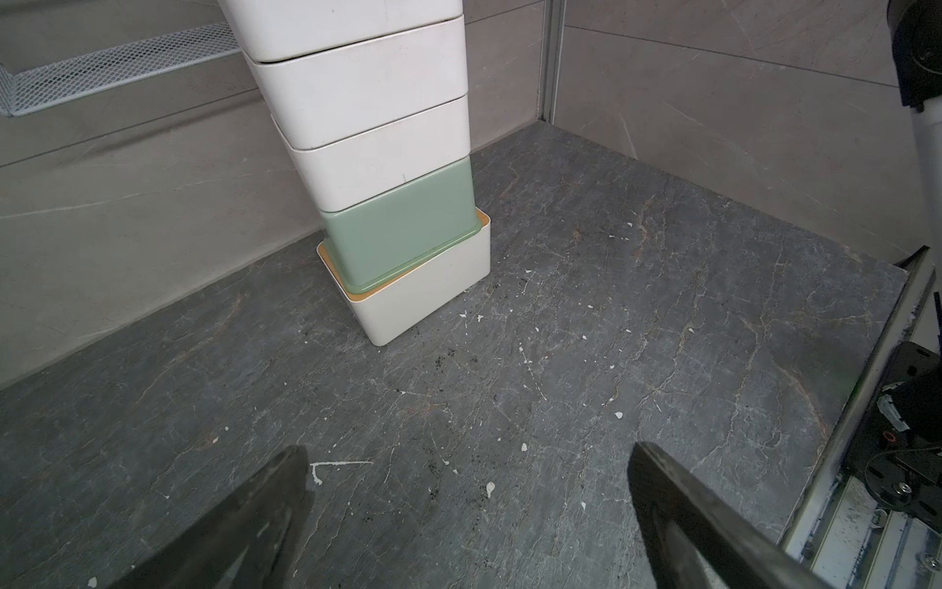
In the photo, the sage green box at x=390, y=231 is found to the left of the gripper.
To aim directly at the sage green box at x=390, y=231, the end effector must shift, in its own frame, down.
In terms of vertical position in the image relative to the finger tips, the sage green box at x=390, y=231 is further up.
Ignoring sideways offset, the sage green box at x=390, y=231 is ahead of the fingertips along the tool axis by 28.5 centimetres.
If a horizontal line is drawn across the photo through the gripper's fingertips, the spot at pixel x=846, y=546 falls below it.
